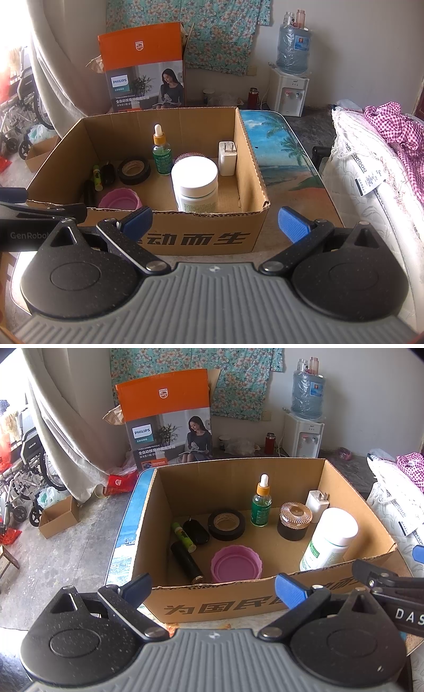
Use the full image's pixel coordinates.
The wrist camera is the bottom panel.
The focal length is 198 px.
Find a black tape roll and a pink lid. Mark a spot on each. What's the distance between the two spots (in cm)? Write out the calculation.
Black tape roll: at (226, 523), depth ≈ 36.7 cm
Pink lid: at (235, 566), depth ≈ 30.8 cm
Gap in the image plane ≈ 6.9 cm
Depth gap = 36.7 − 30.8 = 5.9 cm
Distance = √(gap in the image plane² + depth gap²) = √(6.9² + 5.9²) = 9.1 cm
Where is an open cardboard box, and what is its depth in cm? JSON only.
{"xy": [238, 606], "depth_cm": 21.5}
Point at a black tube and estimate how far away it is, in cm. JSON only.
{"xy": [185, 562], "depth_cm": 30.4}
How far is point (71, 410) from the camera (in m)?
0.806
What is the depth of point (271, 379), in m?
1.249
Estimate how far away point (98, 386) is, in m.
0.983
